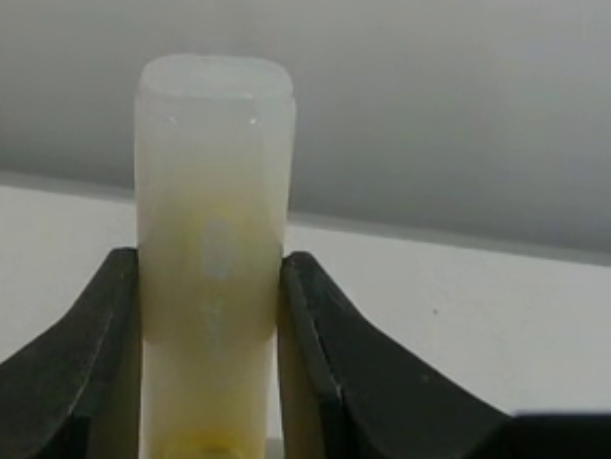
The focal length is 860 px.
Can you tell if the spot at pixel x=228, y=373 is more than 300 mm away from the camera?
no
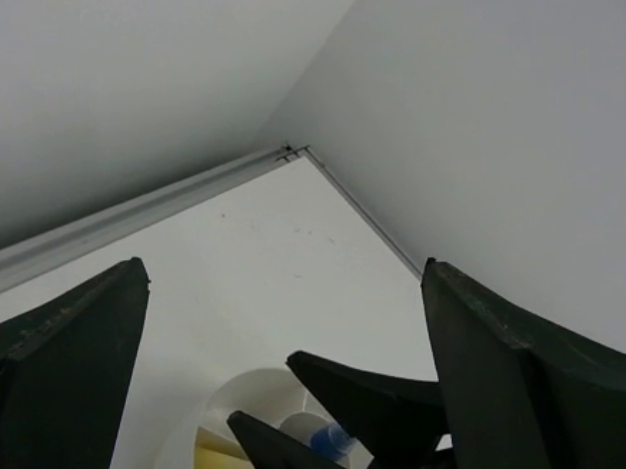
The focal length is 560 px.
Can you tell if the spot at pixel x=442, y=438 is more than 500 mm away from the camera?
no
